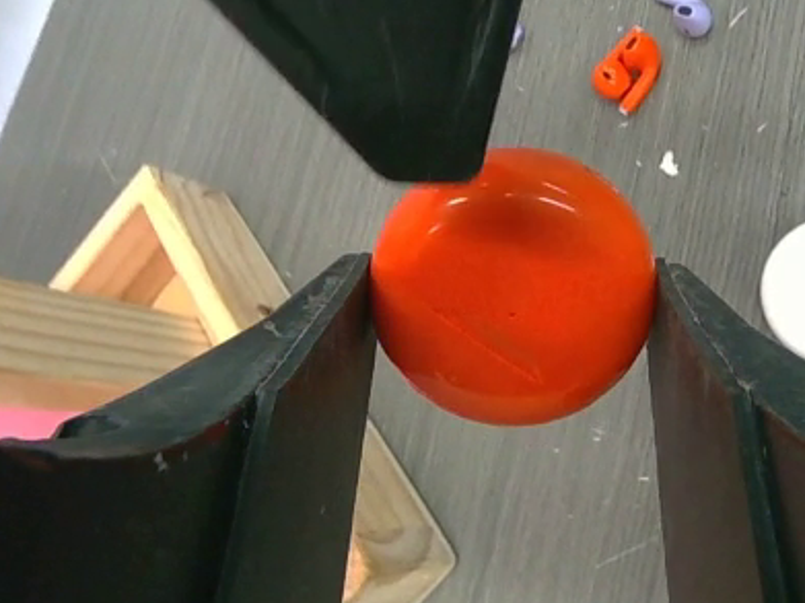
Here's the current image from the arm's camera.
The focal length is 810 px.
1. Depth of the purple earbud from the viewer? No need to be exact.
~319mm
2. Would a ruler show the round orange-red charging case as wider than 80mm? Yes or no?
no
3. Looking at this photo, what's the depth of the round orange-red charging case? No need to be exact.
~127mm
